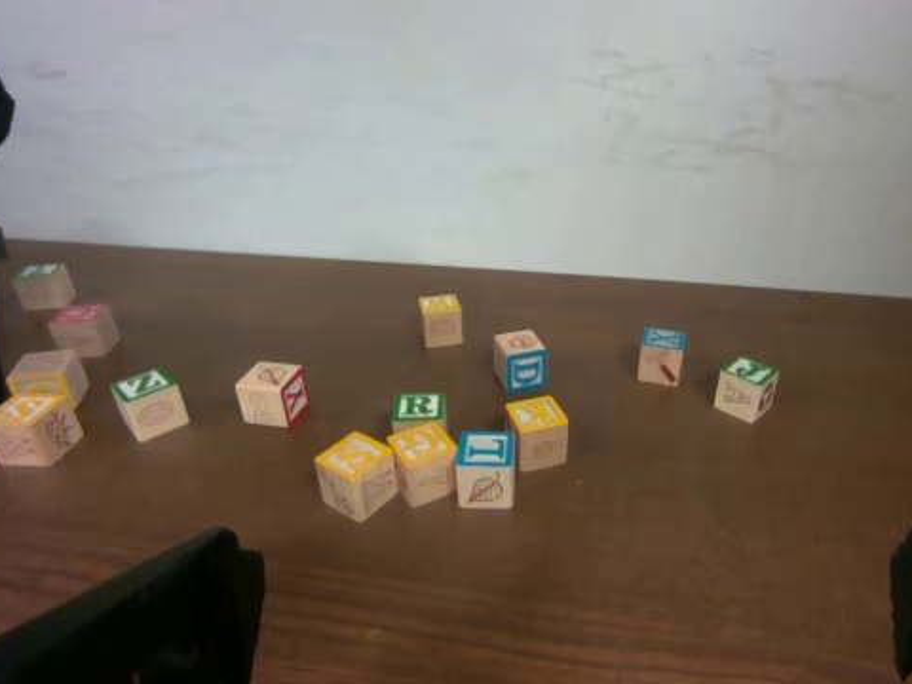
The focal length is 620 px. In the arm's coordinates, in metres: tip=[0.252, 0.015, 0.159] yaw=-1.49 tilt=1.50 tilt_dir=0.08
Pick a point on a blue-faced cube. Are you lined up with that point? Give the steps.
Blue-faced cube: pixel (521, 354)
Spot straight below the gripper: below the image
Offset right in the image ≈ -0.017 m
Offset up in the image ≈ 0.312 m
Image right, in the arm's axes = (cos(yaw), sin(yaw)) = (cos(-1.49), sin(-1.49)) = (0.081, -0.997)
Image up, in the arm's axes = (-sin(yaw), cos(yaw)) = (0.997, 0.081)
Move = offset right · image right + offset up · image up = -0.017 · (0.081, -0.997) + 0.312 · (0.997, 0.081) = (0.310, 0.042) m
Goal = tip + move = (0.252, 0.015) + (0.310, 0.042) = (0.562, 0.057) m
Distance to move = √(0.310² + 0.042²) = 0.313 m
Lined up (within 0.02 m)? 0.313 ≥ 0.02, so no
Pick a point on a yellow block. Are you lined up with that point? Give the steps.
Yellow block: pixel (538, 415)
Spot straight below the gripper: below the image
Offset right in the image ≈ -0.004 m
Offset up in the image ≈ 0.236 m
Image right, in the arm's axes = (cos(yaw), sin(yaw)) = (cos(-1.49), sin(-1.49)) = (0.081, -0.997)
Image up, in the arm's axes = (-sin(yaw), cos(yaw)) = (0.997, 0.081)
Move = offset right · image right + offset up · image up = -0.004 · (0.081, -0.997) + 0.236 · (0.997, 0.081) = (0.235, 0.023) m
Goal = tip + move = (0.252, 0.015) + (0.235, 0.023) = (0.487, 0.038) m
Distance to move = √(0.235² + 0.023²) = 0.236 m
Lined up (within 0.02 m)? 0.236 ≥ 0.02, so no
